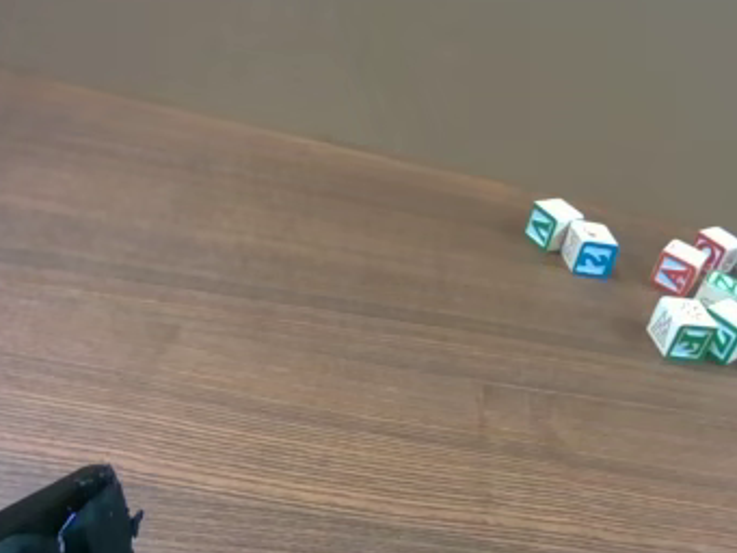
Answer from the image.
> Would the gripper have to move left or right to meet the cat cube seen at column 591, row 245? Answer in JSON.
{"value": "right"}
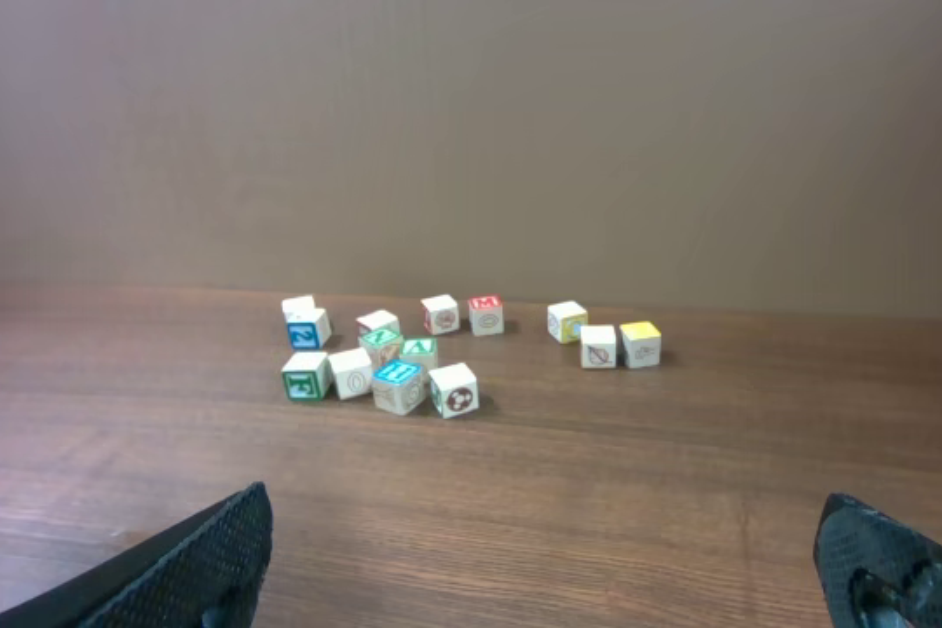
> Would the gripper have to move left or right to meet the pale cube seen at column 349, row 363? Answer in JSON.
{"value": "left"}
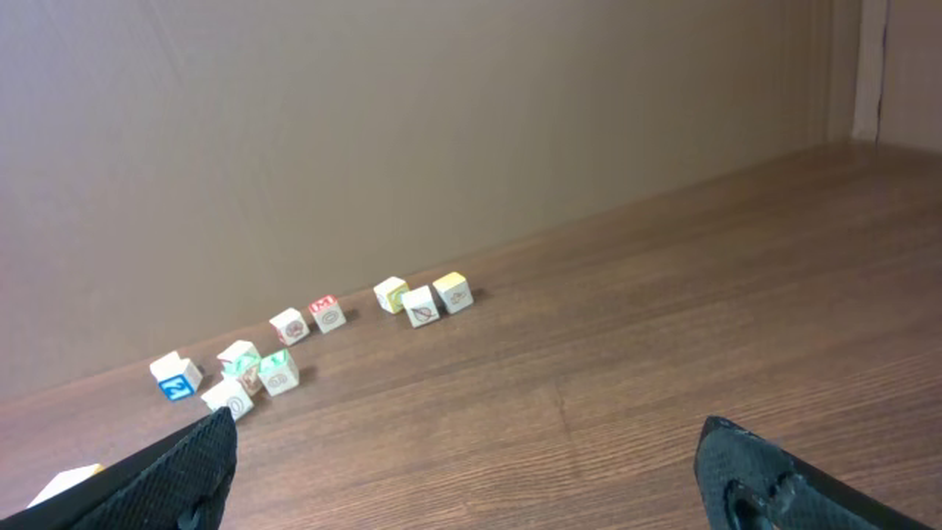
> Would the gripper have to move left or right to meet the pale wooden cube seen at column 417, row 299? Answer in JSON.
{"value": "left"}
